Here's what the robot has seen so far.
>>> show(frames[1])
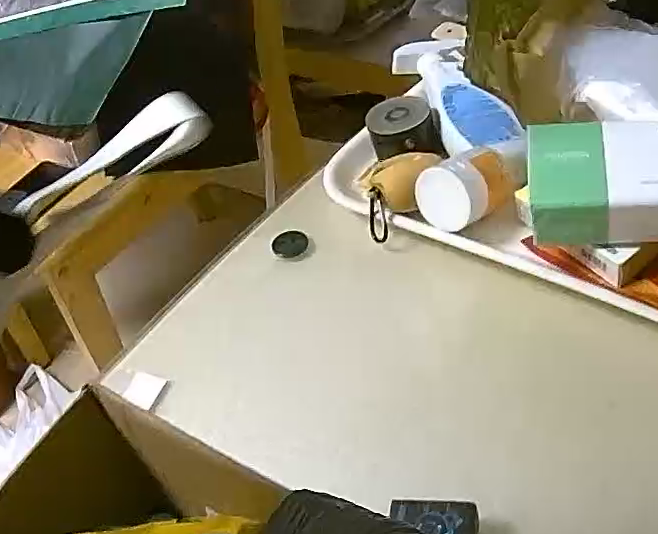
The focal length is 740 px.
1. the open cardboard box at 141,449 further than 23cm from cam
yes
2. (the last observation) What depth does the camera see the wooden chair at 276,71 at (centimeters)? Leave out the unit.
93.0
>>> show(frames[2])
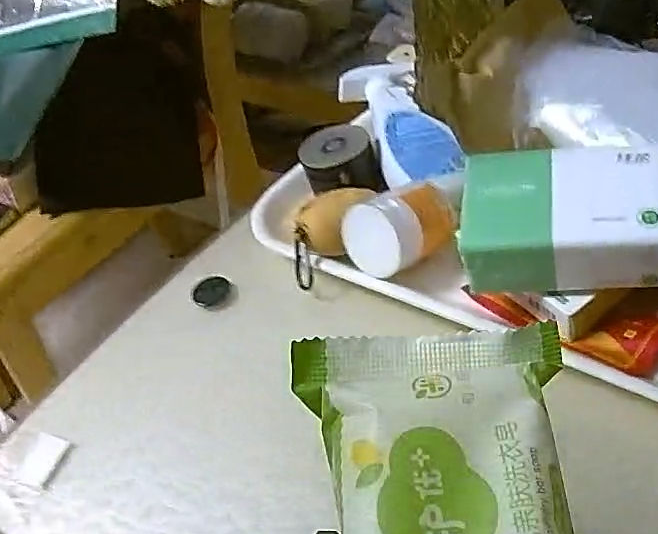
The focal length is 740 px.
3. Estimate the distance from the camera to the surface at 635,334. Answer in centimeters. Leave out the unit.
44.4
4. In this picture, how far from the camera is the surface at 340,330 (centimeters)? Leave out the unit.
51.4
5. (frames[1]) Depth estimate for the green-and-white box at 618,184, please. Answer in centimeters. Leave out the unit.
48.5
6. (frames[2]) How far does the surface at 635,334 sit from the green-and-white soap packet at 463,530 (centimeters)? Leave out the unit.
36.1
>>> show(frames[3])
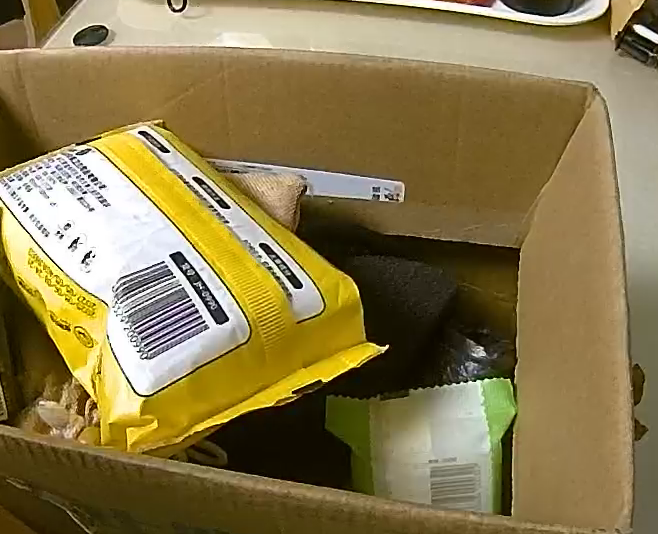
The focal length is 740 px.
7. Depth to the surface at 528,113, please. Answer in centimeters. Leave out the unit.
26.0
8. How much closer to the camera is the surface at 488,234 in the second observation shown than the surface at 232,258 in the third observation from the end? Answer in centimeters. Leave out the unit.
19.7
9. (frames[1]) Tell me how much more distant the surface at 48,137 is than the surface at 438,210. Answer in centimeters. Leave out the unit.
24.2
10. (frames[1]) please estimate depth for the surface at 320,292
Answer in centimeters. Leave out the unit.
58.6
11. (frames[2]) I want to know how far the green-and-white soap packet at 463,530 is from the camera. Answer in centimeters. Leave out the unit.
12.5
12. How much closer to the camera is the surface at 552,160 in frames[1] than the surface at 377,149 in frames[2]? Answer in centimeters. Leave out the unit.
8.7
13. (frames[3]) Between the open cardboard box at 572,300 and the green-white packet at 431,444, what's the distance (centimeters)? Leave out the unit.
7.1
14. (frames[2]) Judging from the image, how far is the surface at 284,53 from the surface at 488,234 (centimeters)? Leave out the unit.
65.6
